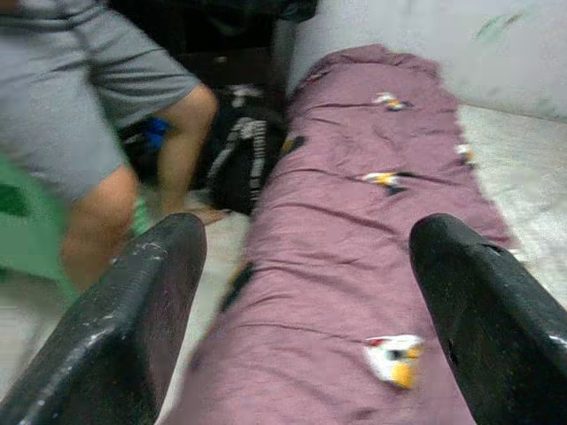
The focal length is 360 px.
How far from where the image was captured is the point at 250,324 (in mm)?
477

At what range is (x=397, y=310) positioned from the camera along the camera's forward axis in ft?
1.637

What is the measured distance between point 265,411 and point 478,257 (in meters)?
0.370

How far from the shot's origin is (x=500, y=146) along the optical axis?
3.598ft

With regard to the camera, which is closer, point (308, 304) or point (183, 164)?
point (308, 304)

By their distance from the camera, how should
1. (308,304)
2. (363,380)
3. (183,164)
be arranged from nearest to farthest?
(363,380), (308,304), (183,164)

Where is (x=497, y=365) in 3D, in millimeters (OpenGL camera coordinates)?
(38, -27, -64)

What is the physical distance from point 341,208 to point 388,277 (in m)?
0.182

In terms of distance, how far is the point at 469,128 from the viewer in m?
1.179

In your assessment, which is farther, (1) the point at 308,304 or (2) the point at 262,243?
(2) the point at 262,243

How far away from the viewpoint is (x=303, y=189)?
2.439 feet

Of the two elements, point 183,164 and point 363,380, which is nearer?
point 363,380

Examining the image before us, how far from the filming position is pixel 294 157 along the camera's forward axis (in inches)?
33.94

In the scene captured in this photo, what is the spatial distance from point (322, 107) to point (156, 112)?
0.462 meters

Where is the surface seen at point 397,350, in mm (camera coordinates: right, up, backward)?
(135, -167, -437)

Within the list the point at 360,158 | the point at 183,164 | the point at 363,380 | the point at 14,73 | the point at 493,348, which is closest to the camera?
the point at 493,348

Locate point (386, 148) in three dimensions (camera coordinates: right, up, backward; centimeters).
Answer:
(25.7, 16.3, -92.0)

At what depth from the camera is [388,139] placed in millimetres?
953

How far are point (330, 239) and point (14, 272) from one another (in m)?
0.917

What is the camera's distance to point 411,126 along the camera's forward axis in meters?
1.028

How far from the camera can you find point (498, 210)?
0.741m

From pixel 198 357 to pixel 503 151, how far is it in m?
1.026

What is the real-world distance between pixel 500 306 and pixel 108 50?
0.933 meters
